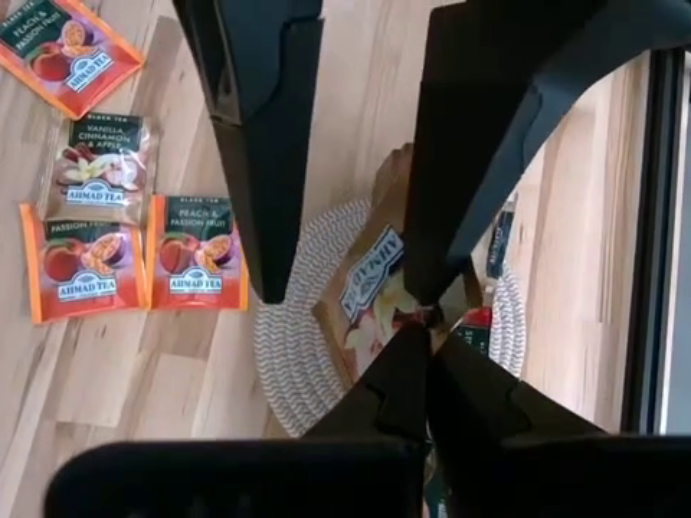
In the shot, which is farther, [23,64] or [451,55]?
[23,64]

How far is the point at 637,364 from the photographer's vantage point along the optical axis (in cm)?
35.2

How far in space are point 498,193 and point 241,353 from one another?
0.26 m

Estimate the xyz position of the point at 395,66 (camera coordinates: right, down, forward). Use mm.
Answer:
(40, -151, 363)

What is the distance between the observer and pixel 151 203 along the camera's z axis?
0.32 metres

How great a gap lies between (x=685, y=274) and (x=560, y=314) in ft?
4.39

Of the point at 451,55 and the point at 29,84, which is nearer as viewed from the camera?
the point at 451,55

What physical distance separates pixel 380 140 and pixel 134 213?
0.585 ft

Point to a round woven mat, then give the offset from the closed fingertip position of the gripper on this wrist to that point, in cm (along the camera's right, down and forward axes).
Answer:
(282, 366), offset (-6.1, 5.3, 20.6)

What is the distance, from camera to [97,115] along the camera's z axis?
1.062ft

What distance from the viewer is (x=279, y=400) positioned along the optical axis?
1.019 ft

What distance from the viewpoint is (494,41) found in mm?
96

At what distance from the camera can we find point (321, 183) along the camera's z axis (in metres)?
0.34

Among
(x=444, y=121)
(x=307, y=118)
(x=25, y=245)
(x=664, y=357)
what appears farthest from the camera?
(x=664, y=357)

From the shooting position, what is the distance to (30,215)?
30.8 centimetres

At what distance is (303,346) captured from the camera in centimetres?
31.8

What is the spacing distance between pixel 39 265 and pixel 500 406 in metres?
0.32

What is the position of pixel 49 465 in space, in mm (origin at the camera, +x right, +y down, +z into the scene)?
(-177, 124, 293)
